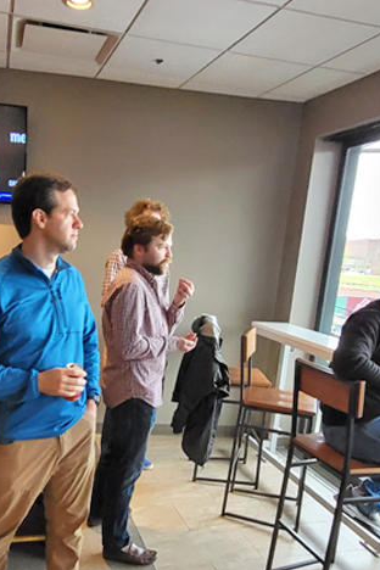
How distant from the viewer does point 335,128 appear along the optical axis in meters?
3.49

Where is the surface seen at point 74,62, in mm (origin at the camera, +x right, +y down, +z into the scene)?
(-730, -1404, 3297)

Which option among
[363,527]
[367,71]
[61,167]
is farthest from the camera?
[61,167]

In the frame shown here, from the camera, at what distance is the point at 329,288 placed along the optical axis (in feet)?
12.4

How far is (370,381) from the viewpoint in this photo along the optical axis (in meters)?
2.08

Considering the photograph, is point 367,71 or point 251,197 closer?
point 367,71

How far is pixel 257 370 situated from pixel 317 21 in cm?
214

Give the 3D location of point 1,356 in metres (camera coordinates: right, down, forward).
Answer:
(-0.60, 0.23, 1.59)

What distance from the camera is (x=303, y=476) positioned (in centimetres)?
263

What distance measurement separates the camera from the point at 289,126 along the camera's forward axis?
3.94m

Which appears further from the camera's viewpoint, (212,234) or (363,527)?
(212,234)

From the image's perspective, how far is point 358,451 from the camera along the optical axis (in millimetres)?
2106

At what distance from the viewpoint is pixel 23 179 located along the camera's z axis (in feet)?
5.50

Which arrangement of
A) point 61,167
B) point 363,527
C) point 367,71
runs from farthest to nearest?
point 61,167 → point 367,71 → point 363,527

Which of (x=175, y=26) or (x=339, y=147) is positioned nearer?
(x=175, y=26)

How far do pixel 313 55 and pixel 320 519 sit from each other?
2593 mm

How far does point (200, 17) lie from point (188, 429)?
2076 millimetres

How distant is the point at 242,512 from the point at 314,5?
257 centimetres

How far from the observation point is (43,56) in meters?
3.22

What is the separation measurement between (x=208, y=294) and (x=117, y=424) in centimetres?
195

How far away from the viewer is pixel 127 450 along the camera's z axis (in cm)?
210

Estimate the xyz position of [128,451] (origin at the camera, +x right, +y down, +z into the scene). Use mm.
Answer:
(-260, 704, 2098)

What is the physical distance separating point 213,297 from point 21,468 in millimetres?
2535
